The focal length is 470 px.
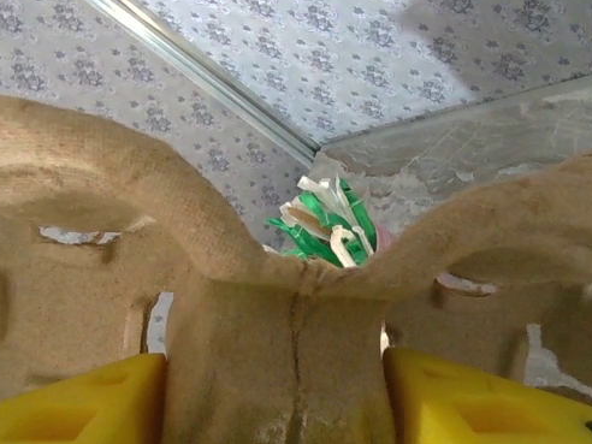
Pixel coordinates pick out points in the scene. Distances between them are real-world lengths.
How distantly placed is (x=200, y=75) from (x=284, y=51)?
0.171 metres

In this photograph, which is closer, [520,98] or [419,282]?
[419,282]

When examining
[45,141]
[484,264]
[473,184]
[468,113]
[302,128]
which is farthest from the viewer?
[302,128]

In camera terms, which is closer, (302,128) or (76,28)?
(76,28)

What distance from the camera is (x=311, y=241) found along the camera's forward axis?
0.462 m

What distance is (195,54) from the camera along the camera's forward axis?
787mm

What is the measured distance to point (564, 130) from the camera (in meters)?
0.555

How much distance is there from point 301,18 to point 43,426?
0.661 m

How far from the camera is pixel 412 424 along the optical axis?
0.079 metres

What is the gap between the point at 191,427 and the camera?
0.234 ft

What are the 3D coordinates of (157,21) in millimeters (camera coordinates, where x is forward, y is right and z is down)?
(739, -228, -329)

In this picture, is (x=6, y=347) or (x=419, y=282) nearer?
(x=419, y=282)

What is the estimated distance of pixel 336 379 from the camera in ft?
0.235

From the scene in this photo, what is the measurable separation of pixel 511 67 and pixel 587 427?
64.1 cm

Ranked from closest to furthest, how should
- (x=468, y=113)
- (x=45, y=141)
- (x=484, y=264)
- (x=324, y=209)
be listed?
(x=45, y=141) < (x=484, y=264) < (x=324, y=209) < (x=468, y=113)

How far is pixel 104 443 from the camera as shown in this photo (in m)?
0.063

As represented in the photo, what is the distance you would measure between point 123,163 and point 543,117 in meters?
0.629

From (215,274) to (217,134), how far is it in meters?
0.798

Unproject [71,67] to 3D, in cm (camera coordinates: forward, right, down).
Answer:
(68.0, -34.0, -23.3)

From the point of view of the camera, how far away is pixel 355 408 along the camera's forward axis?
0.231 feet

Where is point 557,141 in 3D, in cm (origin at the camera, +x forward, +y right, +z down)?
(55.5, 30.4, -9.4)

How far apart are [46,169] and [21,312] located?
0.189ft

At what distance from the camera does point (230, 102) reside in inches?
33.60
